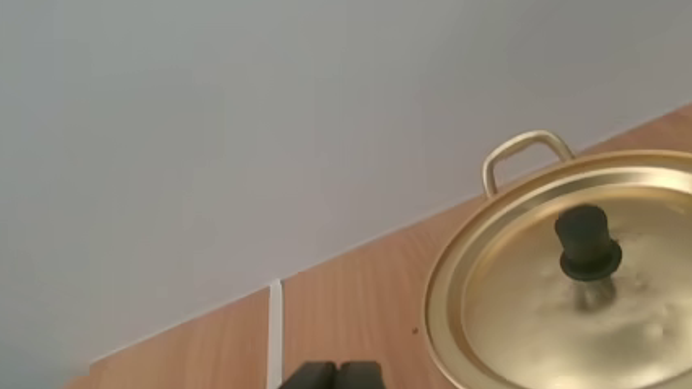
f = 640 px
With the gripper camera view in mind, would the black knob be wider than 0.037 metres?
No.
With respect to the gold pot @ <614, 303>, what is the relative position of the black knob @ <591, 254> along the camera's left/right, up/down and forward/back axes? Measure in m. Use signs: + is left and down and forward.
0.008, -0.021, 0.008
